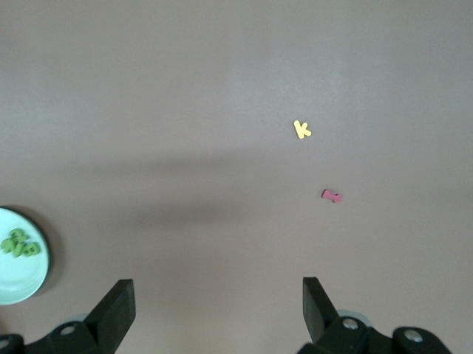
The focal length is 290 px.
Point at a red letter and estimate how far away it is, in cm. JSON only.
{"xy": [332, 196], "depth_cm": 52.8}
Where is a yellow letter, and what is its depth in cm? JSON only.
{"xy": [302, 130], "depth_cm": 51.0}
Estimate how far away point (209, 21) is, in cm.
48.4
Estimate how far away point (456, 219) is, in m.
0.535
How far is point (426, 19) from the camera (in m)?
0.474
